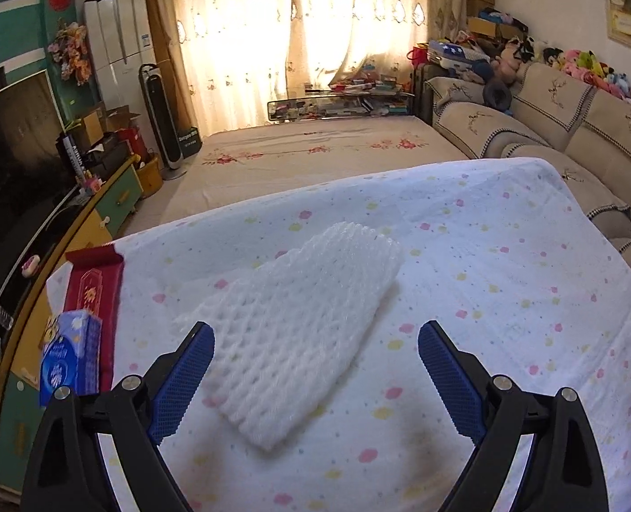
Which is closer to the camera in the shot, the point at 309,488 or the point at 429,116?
the point at 309,488

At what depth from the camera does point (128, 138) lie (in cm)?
148.9

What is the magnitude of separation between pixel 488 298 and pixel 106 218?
1703 mm

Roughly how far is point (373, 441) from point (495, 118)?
178.9cm

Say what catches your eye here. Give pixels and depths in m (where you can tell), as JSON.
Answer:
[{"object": "blue tissue pack", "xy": [71, 357]}, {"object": "red box", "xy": [93, 286], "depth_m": 0.167}, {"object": "flowered tablecloth", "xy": [494, 272], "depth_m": 0.182}, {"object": "white foam fruit net", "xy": [298, 326]}]

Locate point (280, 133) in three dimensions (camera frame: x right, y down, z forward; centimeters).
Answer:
(-26.3, -91.9, 189.5)

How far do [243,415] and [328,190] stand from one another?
0.587 ft

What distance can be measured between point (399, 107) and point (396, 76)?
1.447 feet

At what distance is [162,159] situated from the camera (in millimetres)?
1870

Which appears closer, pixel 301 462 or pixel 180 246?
pixel 301 462

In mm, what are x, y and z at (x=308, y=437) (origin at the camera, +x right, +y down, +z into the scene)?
(-3, 93, 118)

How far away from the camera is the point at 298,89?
220.1cm

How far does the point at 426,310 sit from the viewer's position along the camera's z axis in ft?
0.545

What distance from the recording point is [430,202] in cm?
22.2

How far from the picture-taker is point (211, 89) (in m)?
2.030

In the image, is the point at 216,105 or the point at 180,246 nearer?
the point at 180,246

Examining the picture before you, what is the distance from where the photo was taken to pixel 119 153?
1.365m

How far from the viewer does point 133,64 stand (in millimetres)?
1344
